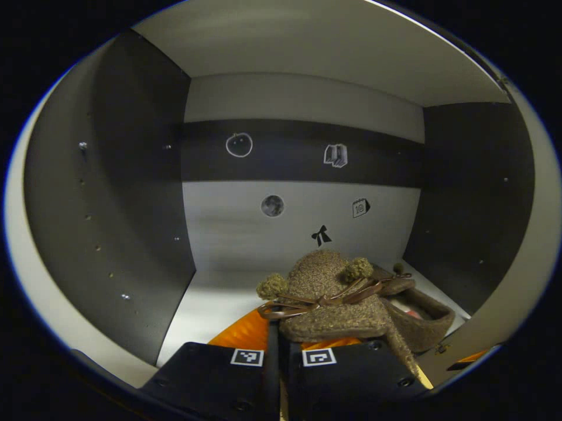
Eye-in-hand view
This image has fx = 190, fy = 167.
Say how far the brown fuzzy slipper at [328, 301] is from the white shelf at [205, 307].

24.8 centimetres.

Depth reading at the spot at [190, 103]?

26.9 centimetres.

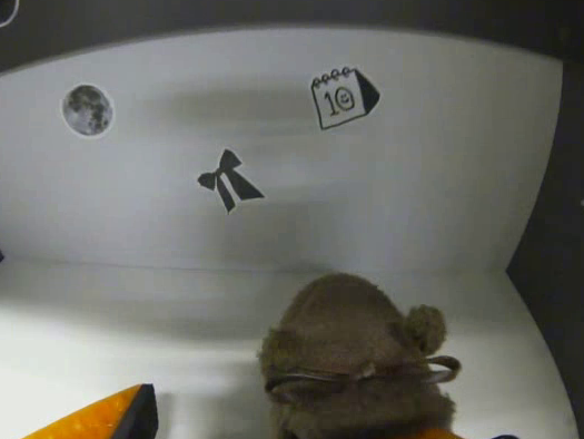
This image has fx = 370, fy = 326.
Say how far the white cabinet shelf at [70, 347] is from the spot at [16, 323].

6.7 centimetres.

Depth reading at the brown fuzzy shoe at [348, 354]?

12.3 centimetres.

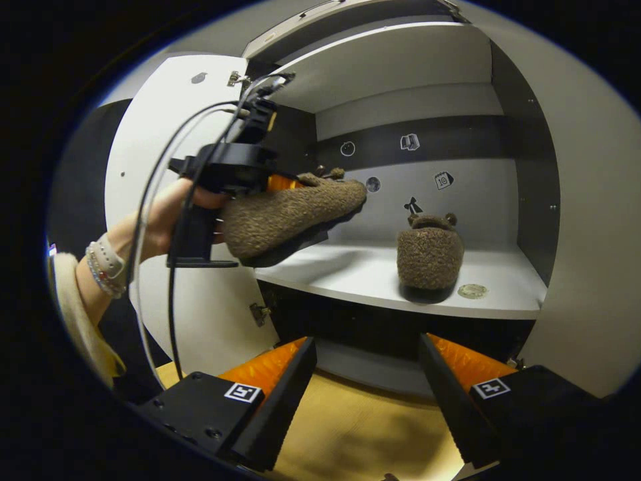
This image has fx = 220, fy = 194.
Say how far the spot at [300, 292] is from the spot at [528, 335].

48.3 centimetres.

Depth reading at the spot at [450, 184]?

37.5 centimetres.

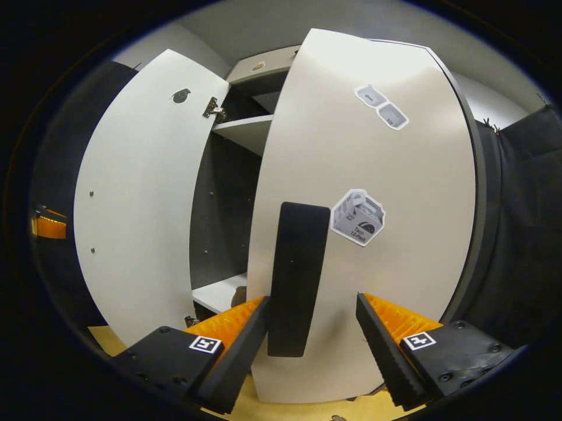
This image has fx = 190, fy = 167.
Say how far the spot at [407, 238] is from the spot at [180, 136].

42.1 centimetres.

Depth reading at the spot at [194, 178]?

37.4 centimetres.

